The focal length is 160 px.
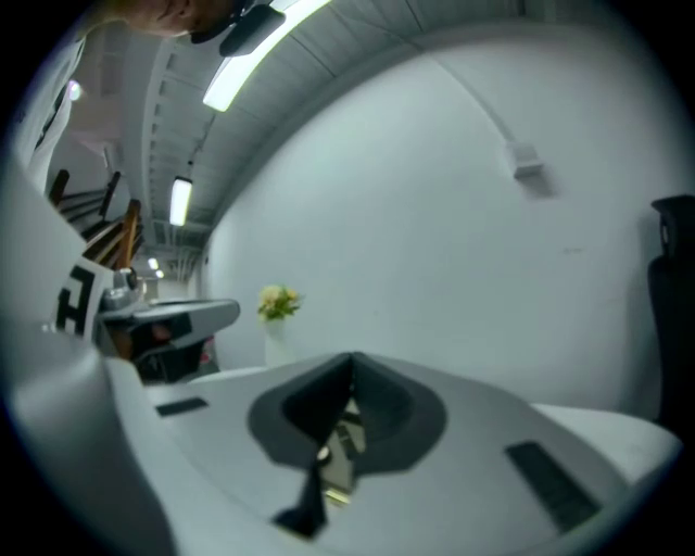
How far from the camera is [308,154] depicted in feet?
2.61

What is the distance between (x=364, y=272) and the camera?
543 mm

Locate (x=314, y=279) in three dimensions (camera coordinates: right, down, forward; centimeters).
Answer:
(-15.2, 2.4, 68.4)

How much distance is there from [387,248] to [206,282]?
330.5cm

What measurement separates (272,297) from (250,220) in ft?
3.53

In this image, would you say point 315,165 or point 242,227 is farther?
point 242,227

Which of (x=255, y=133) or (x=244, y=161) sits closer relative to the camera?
(x=255, y=133)

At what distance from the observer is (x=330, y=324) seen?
24.19 inches

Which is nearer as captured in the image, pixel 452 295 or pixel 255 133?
pixel 452 295

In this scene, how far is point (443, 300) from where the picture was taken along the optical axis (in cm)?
39.5

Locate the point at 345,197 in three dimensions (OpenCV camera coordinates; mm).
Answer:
(-17, -304, 611)

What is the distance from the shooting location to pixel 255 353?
102.9 cm

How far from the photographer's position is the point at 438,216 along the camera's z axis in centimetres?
41.2

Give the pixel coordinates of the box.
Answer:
(340, 457)

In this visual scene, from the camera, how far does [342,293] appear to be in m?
0.59

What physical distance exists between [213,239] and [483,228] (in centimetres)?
325.8

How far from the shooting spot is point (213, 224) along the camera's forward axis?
2.42m

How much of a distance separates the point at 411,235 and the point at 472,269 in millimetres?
195
